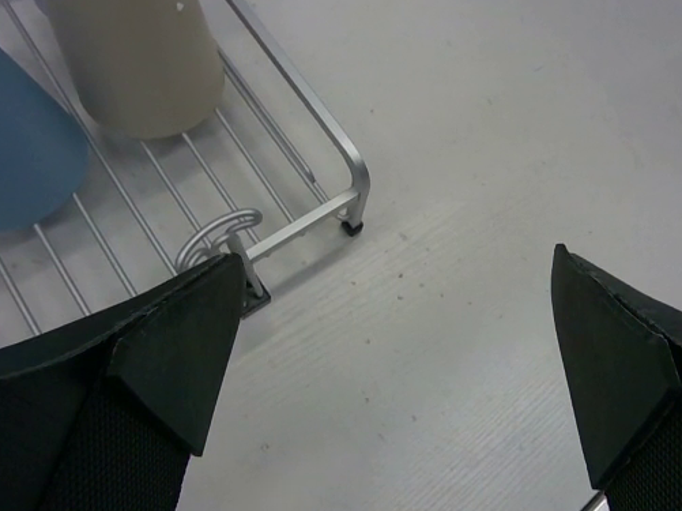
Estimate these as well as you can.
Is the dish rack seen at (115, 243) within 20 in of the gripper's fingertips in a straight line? yes
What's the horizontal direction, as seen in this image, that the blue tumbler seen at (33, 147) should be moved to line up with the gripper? right
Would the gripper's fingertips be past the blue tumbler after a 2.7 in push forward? no
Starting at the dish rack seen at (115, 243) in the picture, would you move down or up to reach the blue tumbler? up
